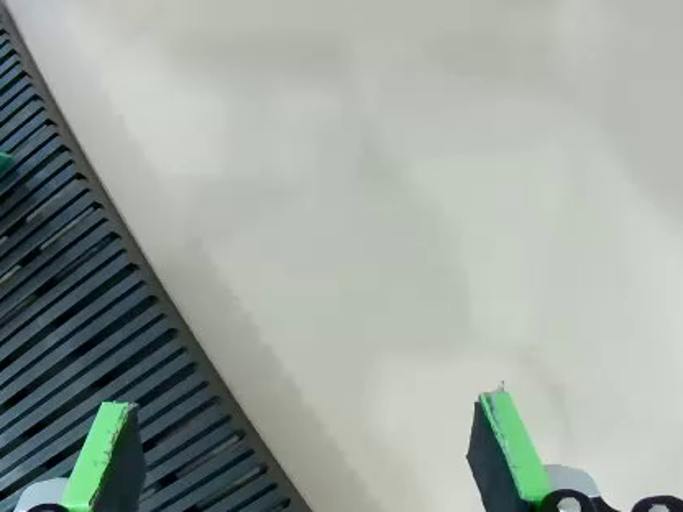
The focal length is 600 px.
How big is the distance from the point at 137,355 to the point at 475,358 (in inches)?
5.44

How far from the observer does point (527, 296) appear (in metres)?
0.24

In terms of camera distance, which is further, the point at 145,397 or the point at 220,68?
the point at 220,68

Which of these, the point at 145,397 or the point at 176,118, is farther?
the point at 176,118

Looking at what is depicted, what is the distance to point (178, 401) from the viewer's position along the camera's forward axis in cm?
22.3

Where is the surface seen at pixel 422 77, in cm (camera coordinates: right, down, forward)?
(3.7, -7.9, 25.5)

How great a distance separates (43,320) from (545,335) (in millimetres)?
213

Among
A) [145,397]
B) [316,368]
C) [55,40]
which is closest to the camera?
[145,397]

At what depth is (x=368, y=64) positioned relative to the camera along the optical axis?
10.12 inches

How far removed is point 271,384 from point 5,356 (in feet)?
0.39

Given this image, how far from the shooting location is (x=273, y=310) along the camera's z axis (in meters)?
0.25

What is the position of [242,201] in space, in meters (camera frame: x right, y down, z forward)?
(-0.043, -0.024, 0.253)

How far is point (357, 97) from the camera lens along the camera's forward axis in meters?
0.26

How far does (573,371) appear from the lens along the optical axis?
239mm

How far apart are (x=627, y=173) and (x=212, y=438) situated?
0.21 metres

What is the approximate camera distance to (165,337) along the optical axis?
23.0 centimetres

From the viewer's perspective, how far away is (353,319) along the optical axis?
0.807 ft
